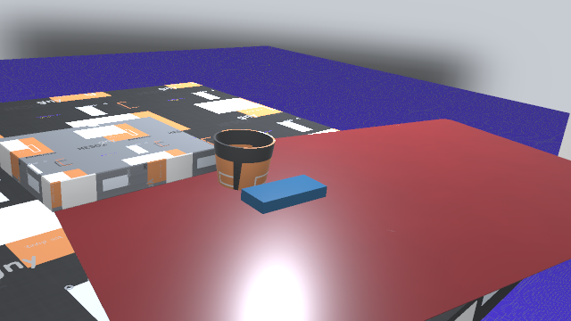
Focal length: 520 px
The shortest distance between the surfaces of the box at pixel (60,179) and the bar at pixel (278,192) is 0.06 m.
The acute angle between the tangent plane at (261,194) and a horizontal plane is 1 deg.
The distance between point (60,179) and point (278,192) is 0.17 m.
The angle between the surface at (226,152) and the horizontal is 83 deg.
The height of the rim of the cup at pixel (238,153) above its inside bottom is 0.04 m.
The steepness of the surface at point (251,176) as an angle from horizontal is 81 deg.
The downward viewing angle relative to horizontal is 20 deg.
